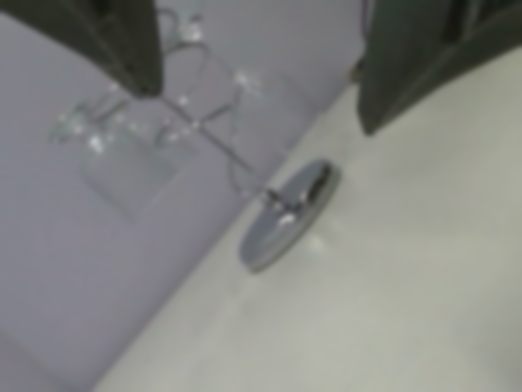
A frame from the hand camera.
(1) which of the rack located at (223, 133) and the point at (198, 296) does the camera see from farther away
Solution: rack located at (223, 133)
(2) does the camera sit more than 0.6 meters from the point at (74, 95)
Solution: Yes.
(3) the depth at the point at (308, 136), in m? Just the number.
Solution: 0.922
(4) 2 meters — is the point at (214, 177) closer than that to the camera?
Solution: Yes.
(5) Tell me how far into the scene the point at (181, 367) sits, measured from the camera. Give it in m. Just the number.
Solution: 0.540
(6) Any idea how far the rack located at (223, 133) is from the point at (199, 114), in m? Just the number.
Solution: 0.054
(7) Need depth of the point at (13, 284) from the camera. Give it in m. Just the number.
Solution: 0.920
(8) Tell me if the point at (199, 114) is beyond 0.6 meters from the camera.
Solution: Yes.
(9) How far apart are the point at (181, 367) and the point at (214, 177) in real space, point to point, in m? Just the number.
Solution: 0.464
